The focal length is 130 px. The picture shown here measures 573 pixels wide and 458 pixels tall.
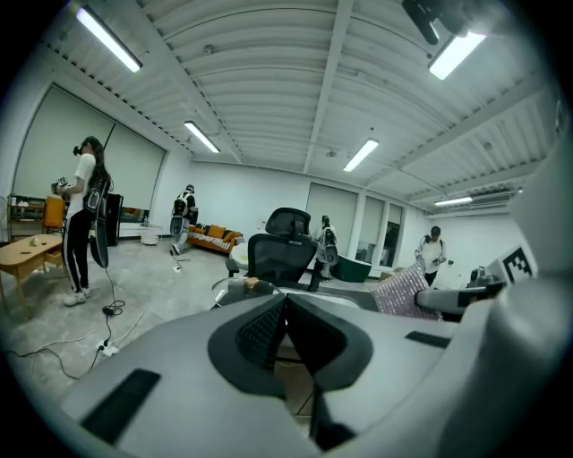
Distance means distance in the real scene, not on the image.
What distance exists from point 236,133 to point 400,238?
227.58 inches

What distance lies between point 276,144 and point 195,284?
3.294 metres

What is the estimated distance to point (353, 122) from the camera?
5.664 feet

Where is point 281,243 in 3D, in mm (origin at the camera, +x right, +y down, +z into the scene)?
(-25, 97, 832)

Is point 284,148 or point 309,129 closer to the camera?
point 309,129

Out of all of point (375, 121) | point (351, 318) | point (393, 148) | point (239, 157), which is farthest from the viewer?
point (239, 157)

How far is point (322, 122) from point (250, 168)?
2708mm

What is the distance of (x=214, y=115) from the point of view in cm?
197.9

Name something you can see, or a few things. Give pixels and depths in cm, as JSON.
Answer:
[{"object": "lid", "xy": [241, 287], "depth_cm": 57.3}]

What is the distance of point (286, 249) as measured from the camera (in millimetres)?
868

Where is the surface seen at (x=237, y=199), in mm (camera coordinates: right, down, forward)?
(-1471, -872, 3971)

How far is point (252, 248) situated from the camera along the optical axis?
77.1 cm

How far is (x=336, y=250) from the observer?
2.927 m

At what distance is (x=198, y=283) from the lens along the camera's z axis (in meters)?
1.778

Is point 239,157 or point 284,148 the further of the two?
point 239,157

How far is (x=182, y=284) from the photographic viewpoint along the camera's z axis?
1598 millimetres

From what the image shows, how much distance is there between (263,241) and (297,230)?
0.708ft

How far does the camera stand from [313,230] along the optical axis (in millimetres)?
4011
